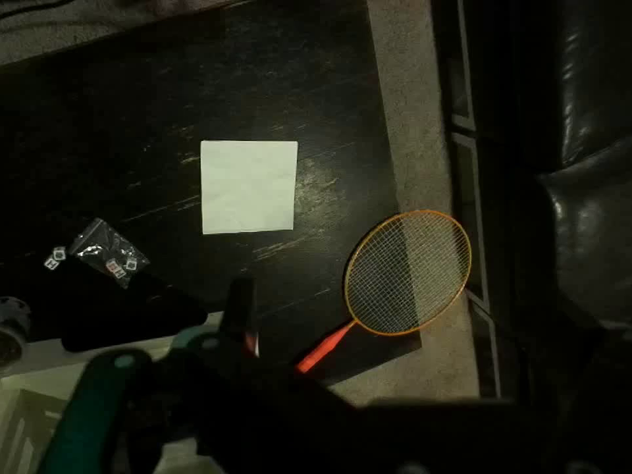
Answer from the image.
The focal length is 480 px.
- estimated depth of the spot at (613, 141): 42.8 inches
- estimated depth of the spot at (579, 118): 40.4 inches
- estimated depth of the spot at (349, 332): 42.4 inches
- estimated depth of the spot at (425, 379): 74.6 inches
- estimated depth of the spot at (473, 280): 63.2 inches
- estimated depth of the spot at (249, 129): 32.1 inches
